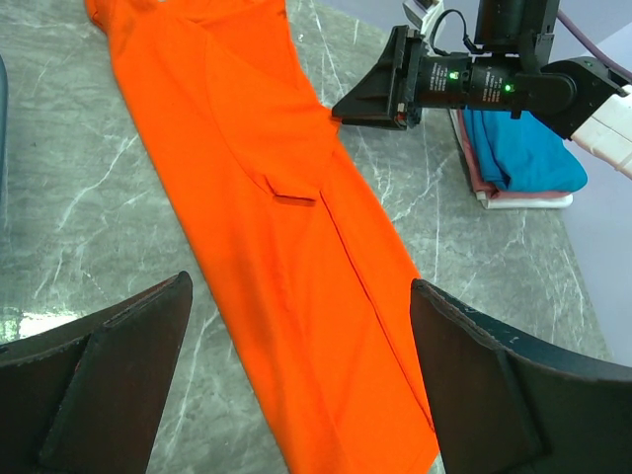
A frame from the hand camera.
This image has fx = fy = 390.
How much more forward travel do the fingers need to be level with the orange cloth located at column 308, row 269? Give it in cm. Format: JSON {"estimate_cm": 16.6}
